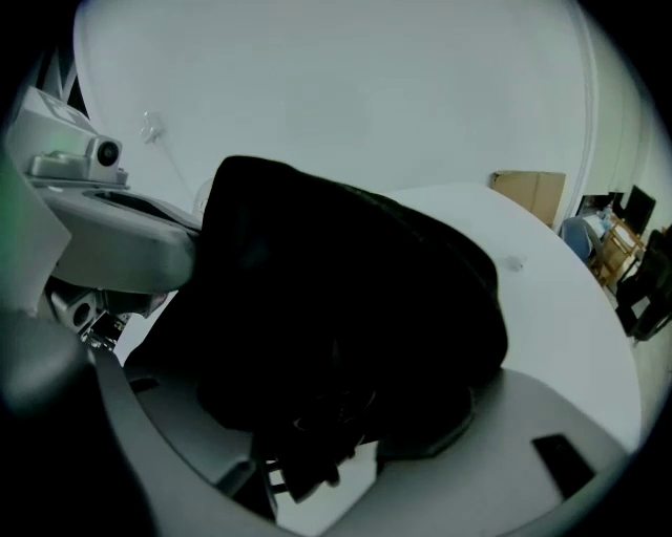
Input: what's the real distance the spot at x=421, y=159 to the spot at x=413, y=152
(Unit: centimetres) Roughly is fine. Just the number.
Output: 4
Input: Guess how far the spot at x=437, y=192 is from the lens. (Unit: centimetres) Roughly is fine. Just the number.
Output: 27
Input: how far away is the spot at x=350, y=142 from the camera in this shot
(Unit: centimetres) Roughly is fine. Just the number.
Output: 36
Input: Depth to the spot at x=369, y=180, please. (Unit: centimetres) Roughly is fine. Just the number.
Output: 43
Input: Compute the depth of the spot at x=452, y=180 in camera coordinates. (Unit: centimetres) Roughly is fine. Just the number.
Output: 41
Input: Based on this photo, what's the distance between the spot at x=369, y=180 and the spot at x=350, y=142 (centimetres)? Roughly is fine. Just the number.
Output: 12
